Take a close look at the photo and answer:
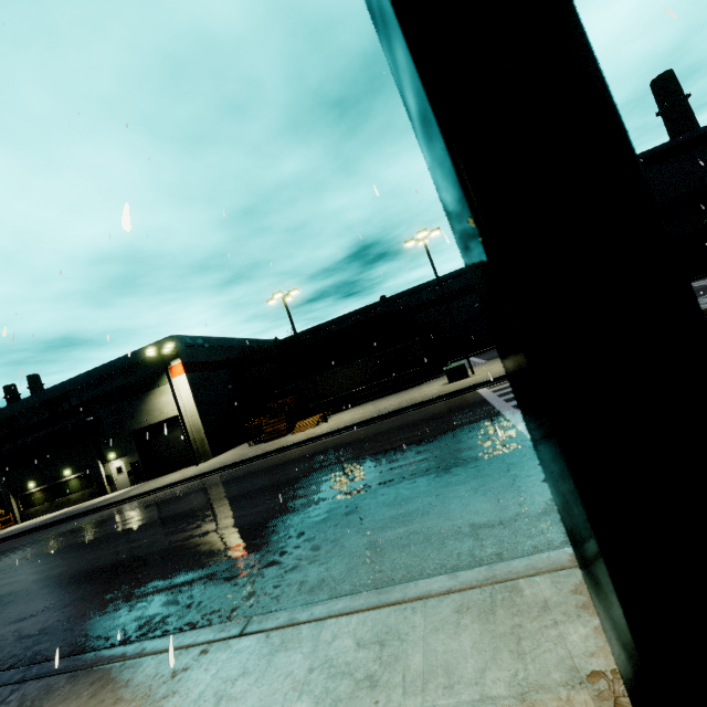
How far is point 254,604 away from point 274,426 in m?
21.8

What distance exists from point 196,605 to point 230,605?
0.92 meters

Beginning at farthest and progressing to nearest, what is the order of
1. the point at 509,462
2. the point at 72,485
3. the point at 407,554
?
the point at 72,485 > the point at 509,462 > the point at 407,554

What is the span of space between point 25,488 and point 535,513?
4536cm

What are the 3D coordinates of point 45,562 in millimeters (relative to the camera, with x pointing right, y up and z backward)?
(-12314, -8379, -14148)

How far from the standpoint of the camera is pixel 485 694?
2793 mm

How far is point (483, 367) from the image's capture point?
25578mm

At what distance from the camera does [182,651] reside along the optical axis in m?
4.74

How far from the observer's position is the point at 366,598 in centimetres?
444

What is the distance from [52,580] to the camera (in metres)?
11.3

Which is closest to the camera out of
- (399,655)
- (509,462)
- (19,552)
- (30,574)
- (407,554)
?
(399,655)

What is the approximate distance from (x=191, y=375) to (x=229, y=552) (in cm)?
2478

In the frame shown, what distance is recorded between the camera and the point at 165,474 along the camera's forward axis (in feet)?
101

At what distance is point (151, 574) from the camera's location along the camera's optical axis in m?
8.70

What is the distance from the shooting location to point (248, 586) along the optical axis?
6.45 m

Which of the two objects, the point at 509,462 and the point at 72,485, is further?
the point at 72,485

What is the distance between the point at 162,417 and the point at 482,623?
32.3 m

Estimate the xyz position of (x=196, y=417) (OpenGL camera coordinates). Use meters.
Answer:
(-13.12, -5.29, -29.45)

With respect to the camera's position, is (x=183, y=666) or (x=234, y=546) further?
(x=234, y=546)

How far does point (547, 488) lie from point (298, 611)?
4.45 meters

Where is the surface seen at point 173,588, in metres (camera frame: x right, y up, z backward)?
(-3.80, -4.96, -7.48)

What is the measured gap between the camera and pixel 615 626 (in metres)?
0.45

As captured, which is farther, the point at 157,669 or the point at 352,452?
the point at 352,452
